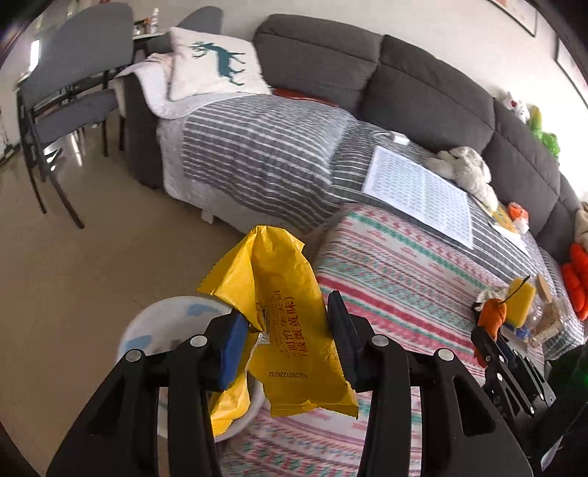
Q1. Determine the distance from the crumpled yellow plastic snack wrapper seen at 290,323 to the spot at 323,352. Report lengths in centimetres.
A1. 2.2 cm

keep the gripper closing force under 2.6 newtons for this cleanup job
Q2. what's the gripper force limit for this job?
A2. 2.6 newtons

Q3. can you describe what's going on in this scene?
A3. a black gripper is holding a crumpled yellow wrapper over a white bin on the floor. behind it is a dark couch with striped covers, a pillow and some stuffed toys, and a grey chair stands off to the left. part of a second black gripper shows on the right, holding something orange.

Q4. How far is the spot at 162,199 from where the picture was taken? Report lengths in centimetres.
A4. 78.1 cm

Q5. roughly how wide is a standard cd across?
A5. about 12 cm

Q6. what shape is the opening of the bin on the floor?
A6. round

Q7. Give me the range from the camera to the crumpled yellow plastic snack wrapper seen at 290,323. Report lengths in centimetres.
A7. 10.7 cm

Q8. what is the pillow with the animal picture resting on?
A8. the couch

